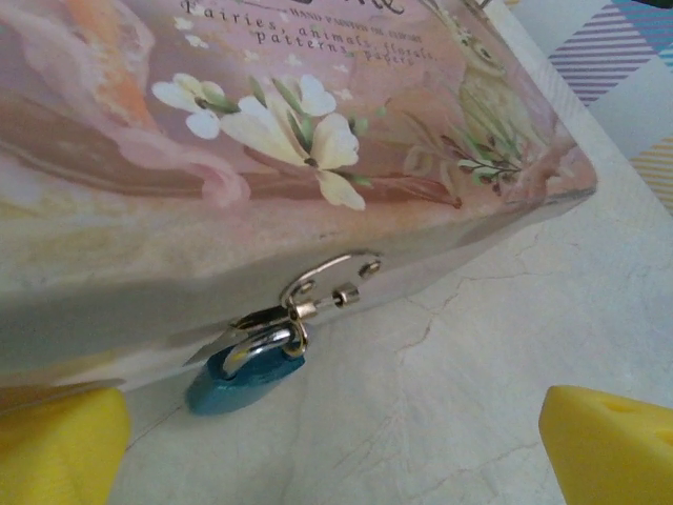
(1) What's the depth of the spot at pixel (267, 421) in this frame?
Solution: 13.1 cm
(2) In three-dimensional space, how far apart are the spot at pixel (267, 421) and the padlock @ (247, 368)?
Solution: 4.2 cm
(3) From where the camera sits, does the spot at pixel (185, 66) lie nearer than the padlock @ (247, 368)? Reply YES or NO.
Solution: YES
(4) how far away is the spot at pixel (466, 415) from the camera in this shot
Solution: 17.3 cm
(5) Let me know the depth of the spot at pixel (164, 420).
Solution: 11.6 cm
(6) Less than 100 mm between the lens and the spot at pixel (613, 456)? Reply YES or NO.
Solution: YES
